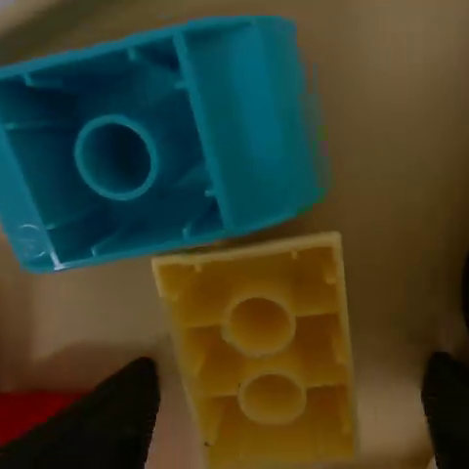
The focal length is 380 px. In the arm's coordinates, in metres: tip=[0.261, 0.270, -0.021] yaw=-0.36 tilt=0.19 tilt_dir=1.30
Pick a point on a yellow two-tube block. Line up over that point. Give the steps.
Yellow two-tube block: at (262, 357)
Where the gripper would land: (291, 376)
Gap right in the picture ≈ -0.005 m
Gap up in the picture ≈ 0.016 m
Picture right, in the arm's axes = (cos(yaw), sin(yaw)) = (cos(-0.36), sin(-0.36)) = (0.936, -0.352)
Picture up, in the arm's axes = (-sin(yaw), cos(yaw)) = (0.352, 0.936)
Move = gap right × picture right + gap up × picture up = -0.005 × (0.936, -0.352) + 0.016 × (0.352, 0.936) = (0.001, 0.017) m
New position = tip + move = (0.261, 0.270) + (0.001, 0.017) = (0.262, 0.287) m
Distance to move = √(0.001² + 0.017²) = 0.017 m
Lined up before moving (within 0.02 m)? 0.017 < 0.02, so yes
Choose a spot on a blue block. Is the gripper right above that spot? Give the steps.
Blue block: at (251, 126)
Where the gripper would land: (291, 376)
Gap right in the picture ≈ -0.005 m
Gap up in the picture ≈ 0.059 m
Picture right, in the arm's axes = (cos(yaw), sin(yaw)) = (cos(-0.36), sin(-0.36)) = (0.936, -0.352)
Picture up, in the arm's axes = (-sin(yaw), cos(yaw)) = (0.352, 0.936)
Move = gap right × picture right + gap up × picture up = -0.005 × (0.936, -0.352) + 0.059 × (0.352, 0.936) = (0.016, 0.057) m
New position = tip + move = (0.261, 0.270) + (0.016, 0.057) = (0.277, 0.327) m
Distance to move = √(0.016² + 0.057²) = 0.059 m
Lined up (within 0.02 m)? 0.059 ≥ 0.02, so no
